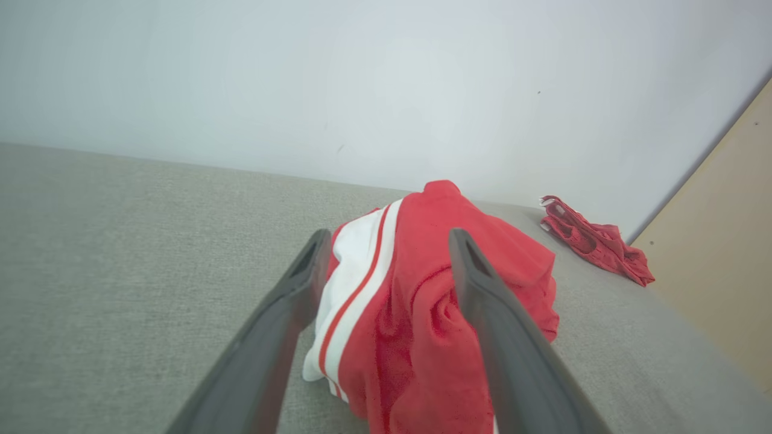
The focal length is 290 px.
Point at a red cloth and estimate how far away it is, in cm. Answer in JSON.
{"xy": [593, 240], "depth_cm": 43.6}
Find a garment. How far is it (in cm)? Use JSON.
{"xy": [395, 356], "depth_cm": 14.1}
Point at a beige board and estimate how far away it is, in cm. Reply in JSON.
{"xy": [692, 258], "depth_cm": 92.0}
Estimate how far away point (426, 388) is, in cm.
11.6
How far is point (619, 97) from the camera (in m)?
0.698
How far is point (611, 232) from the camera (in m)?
0.445
